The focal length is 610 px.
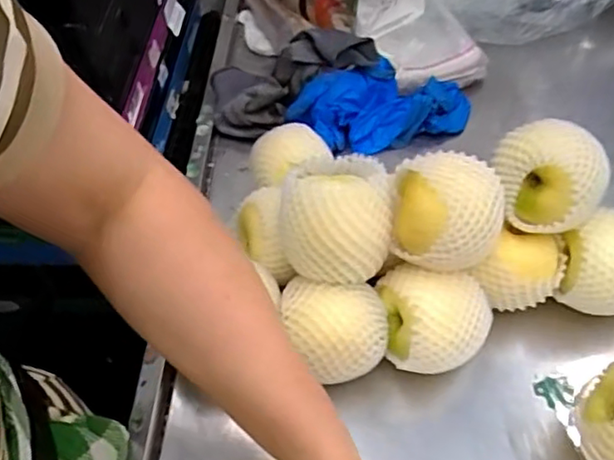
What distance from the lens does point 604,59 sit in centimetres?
89.6

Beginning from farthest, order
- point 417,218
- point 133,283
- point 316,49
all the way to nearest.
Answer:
point 316,49, point 417,218, point 133,283

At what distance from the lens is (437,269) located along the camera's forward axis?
478mm

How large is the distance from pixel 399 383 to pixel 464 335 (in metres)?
0.08

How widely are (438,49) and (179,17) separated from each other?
34.2 cm

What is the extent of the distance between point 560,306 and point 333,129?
0.30m

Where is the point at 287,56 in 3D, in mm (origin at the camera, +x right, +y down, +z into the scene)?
(-22, -200, 699)

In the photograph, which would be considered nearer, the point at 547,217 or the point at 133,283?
the point at 133,283

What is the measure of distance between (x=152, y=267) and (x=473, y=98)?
0.55 metres

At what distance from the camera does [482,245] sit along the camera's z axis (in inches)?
18.27

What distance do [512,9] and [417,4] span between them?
0.436 feet

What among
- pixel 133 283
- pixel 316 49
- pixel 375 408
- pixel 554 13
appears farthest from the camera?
pixel 554 13

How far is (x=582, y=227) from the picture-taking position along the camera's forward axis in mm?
508

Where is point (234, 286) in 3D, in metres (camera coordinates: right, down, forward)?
(-0.040, 0.031, 0.334)

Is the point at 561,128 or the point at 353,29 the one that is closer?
the point at 561,128

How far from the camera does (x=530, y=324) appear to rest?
0.54m

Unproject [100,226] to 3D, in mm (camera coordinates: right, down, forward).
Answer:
(-110, -2, 322)

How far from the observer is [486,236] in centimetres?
45.8

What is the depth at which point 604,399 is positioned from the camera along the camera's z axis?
44.7 centimetres

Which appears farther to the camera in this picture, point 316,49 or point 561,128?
point 316,49

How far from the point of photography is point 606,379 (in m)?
0.45

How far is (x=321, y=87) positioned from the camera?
671mm
